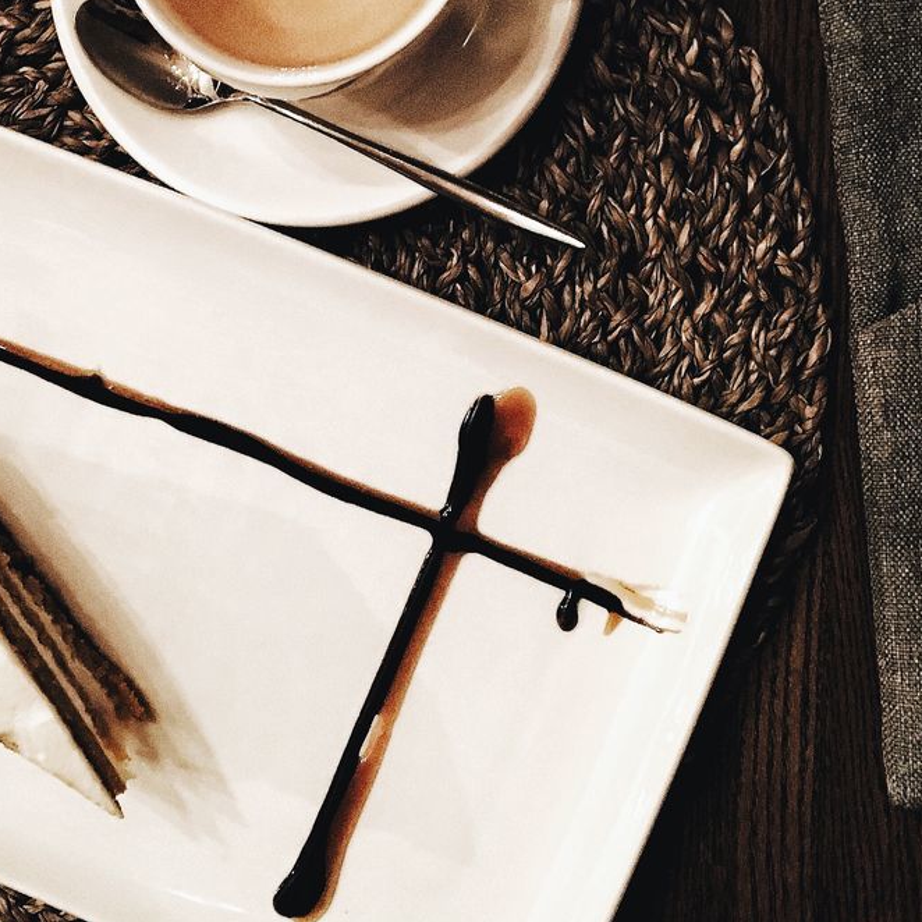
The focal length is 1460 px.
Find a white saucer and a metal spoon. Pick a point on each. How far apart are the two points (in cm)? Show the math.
White saucer: pixel (392, 102), depth ≈ 39.0 cm
Metal spoon: pixel (202, 91), depth ≈ 39.6 cm
Gap across the image ≈ 5.1 cm
Depth gap = 39.6 - 39.0 = 0.6 cm
Distance = √(gap across the image² + depth gap²) = √(5.1² + 0.6²) = 5.1 cm
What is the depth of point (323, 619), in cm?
42.6
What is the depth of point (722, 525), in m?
0.409
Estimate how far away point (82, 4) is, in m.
0.388
